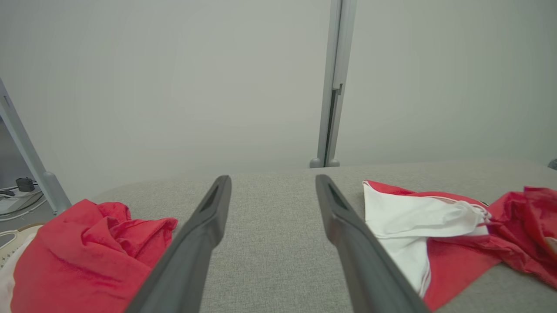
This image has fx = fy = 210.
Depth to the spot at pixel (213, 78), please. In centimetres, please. Around 64.7 cm.
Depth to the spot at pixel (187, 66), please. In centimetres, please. Around 62.5 cm.
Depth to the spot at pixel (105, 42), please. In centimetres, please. Around 57.3 cm.
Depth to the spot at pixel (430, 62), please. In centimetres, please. Around 66.3 cm.
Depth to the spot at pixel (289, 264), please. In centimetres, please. Around 24.8 cm.
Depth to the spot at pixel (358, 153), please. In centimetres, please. Around 80.1 cm.
